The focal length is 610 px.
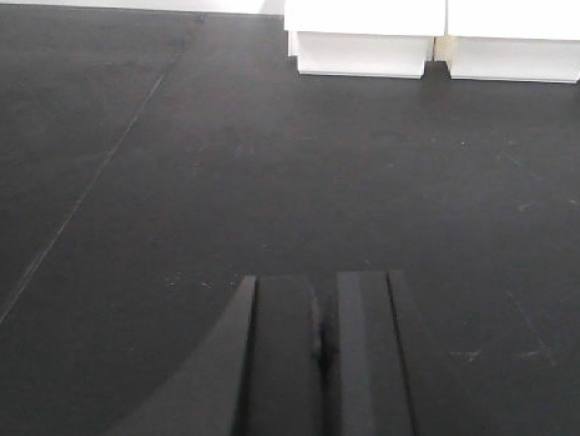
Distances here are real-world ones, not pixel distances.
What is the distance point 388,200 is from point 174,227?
0.485 feet

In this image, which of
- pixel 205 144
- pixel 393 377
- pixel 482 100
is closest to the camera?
pixel 393 377

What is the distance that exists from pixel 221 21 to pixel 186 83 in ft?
0.66

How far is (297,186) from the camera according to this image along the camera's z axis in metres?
0.44

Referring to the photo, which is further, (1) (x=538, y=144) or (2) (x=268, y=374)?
(1) (x=538, y=144)

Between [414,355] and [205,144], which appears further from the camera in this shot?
[205,144]

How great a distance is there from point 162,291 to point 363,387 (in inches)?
11.22

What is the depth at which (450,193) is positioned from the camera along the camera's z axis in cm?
43.9

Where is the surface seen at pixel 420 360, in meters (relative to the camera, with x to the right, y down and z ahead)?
(0.018, 0.020, 0.087)

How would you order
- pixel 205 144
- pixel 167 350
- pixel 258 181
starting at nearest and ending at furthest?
pixel 167 350
pixel 258 181
pixel 205 144

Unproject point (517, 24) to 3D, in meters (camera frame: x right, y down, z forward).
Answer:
(0.215, -0.183, 0.564)

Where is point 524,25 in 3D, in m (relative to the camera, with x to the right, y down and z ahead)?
(0.222, -0.182, 0.563)

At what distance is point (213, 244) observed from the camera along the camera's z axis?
39.0cm

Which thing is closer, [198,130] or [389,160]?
[389,160]

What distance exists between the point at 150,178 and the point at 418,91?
0.911 feet

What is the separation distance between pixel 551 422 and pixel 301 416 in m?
0.25

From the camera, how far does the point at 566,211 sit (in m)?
0.42

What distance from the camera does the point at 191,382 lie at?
0.08 m

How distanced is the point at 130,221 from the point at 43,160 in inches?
4.47

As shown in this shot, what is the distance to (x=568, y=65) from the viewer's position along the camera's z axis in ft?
1.94

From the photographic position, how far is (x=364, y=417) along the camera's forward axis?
0.254 ft

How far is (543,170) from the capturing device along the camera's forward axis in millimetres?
467

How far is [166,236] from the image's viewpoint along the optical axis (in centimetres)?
39.6
